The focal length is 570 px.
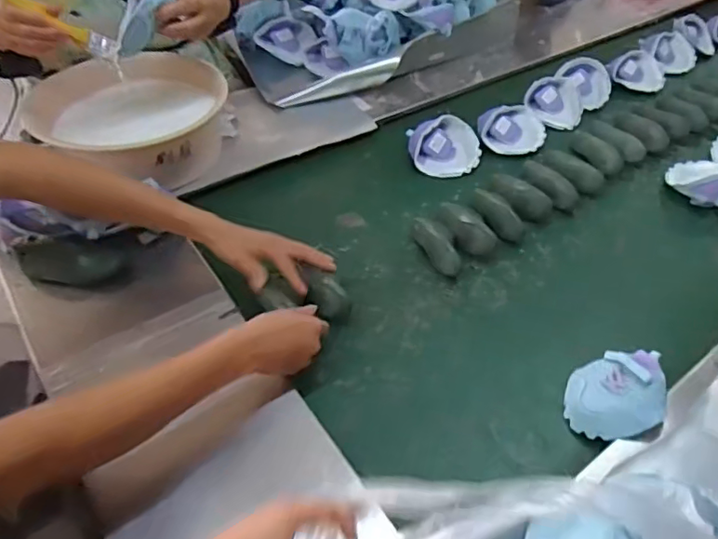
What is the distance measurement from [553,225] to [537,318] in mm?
236

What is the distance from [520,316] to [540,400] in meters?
0.142

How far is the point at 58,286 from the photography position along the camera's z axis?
94.9 centimetres

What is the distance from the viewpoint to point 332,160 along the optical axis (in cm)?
118.0

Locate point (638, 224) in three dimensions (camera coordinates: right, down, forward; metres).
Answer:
(0.521, -0.083, 0.979)

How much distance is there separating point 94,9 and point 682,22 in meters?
1.393

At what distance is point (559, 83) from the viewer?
4.014 feet

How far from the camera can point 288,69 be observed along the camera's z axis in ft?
4.560

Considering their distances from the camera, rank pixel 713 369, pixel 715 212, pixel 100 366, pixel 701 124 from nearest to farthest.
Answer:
pixel 713 369
pixel 100 366
pixel 715 212
pixel 701 124

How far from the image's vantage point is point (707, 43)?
142.1 centimetres

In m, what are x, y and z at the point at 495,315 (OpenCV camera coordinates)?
(0.214, 0.071, 0.861)

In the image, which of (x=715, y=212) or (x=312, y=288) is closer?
(x=312, y=288)

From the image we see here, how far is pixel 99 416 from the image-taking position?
62.9cm

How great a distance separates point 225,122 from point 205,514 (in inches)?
29.65

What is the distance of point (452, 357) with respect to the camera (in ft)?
2.720

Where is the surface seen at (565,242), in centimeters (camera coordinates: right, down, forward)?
(36.1, -4.7, 94.4)

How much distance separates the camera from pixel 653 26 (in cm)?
154.1

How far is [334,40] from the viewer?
125.9 centimetres

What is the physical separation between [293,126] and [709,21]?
4.054 ft

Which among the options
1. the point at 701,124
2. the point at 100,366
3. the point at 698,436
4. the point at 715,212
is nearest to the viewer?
the point at 698,436

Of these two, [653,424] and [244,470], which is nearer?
[653,424]

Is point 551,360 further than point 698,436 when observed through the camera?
Yes

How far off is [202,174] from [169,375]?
1.738ft
